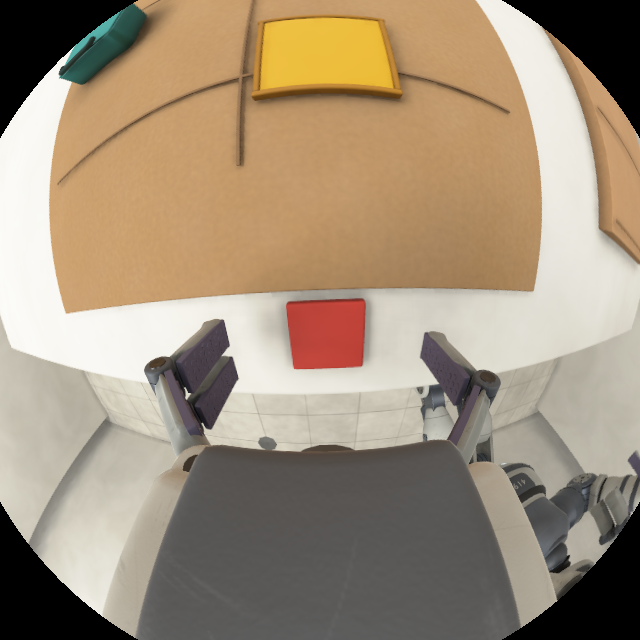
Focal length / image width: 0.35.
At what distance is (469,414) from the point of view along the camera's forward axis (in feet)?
0.207

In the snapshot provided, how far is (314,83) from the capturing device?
84 millimetres

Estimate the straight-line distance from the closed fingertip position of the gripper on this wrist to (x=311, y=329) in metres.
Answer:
0.029

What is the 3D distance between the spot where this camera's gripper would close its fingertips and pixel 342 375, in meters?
0.060

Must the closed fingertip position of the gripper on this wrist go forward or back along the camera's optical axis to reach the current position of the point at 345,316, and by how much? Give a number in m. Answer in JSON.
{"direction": "forward", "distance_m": 0.021}

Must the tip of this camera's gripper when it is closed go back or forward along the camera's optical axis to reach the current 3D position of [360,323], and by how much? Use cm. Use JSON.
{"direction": "forward", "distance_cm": 2.3}

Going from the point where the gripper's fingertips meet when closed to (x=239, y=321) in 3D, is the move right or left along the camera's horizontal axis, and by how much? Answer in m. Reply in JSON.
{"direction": "left", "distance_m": 0.066}

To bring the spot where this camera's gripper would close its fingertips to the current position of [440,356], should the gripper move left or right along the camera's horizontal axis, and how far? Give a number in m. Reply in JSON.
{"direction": "right", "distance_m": 0.060}

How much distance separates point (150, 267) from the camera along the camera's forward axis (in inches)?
5.52

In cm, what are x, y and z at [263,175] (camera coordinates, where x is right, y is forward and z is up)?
(-3.6, 11.8, 9.2)

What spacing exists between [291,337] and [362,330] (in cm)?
5.1

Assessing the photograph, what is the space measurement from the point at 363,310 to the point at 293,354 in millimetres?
61

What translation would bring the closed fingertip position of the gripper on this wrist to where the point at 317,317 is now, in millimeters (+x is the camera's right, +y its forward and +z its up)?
(-6, 21, 19)

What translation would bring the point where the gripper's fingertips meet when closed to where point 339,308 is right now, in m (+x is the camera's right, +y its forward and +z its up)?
(0.009, 0.018, 0.025)

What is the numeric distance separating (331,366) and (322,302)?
0.171 feet

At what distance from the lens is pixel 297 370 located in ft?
0.592

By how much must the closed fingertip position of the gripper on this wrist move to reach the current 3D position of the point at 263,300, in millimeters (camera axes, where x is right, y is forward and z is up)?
(-45, 25, 32)

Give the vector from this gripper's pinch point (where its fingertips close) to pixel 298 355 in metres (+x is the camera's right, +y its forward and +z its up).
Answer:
(-0.020, 0.033, -0.009)

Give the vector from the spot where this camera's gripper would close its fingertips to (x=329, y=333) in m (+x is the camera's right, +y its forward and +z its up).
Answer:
(0.003, 0.026, 0.008)

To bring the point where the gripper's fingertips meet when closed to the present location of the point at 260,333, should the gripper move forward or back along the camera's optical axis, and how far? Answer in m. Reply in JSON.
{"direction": "forward", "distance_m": 0.035}
